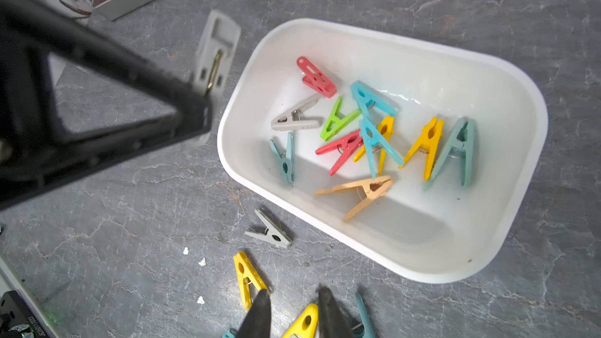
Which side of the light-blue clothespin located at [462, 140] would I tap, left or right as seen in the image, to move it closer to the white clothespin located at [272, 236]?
right
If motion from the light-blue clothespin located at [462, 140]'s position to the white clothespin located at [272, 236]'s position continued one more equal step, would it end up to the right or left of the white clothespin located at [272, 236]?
left
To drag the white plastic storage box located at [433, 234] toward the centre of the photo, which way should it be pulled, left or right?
left
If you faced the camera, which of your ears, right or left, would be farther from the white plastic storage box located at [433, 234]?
right
